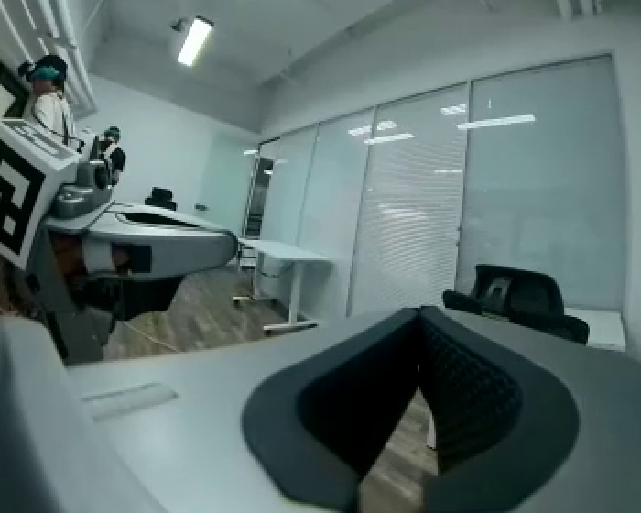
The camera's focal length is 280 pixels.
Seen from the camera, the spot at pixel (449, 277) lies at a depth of 2.04 meters.
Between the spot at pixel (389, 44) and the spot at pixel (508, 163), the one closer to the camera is the spot at pixel (508, 163).
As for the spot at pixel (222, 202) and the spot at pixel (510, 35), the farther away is the spot at pixel (222, 202).
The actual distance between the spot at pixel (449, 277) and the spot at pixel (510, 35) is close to 2.12 meters.
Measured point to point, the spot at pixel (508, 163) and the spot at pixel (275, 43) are 3.77 meters apart.
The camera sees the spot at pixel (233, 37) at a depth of 3.54 meters.
